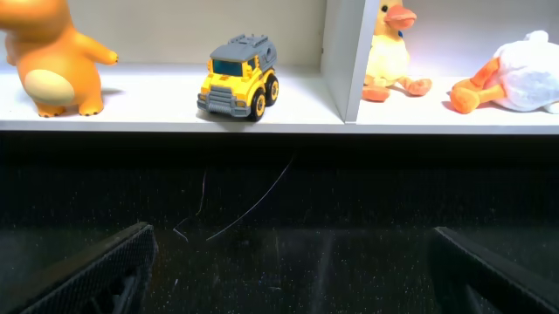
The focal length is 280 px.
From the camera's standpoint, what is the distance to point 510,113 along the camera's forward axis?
314 millimetres

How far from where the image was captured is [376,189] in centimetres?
35.2

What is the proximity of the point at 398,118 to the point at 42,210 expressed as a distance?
0.404 metres

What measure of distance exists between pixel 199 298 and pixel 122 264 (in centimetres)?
17.5

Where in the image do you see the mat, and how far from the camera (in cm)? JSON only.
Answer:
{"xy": [279, 217], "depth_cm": 31.0}

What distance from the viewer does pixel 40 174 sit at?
0.362 m

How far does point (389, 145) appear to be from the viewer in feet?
1.426

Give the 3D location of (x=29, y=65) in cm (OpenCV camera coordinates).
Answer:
(-22.1, -8.3, 25.4)

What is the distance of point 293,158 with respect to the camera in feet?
1.331

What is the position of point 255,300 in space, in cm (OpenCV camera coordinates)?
(-1.5, 11.8, 23.2)

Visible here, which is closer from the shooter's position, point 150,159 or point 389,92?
point 389,92

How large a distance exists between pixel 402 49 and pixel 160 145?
0.356 m

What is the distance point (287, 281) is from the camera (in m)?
0.247

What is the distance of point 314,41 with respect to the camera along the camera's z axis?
441mm

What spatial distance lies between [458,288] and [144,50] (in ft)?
1.602

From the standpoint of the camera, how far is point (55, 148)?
1.339 ft

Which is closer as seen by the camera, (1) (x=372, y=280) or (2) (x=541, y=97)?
(1) (x=372, y=280)

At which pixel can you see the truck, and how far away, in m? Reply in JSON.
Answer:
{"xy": [239, 78], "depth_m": 0.267}
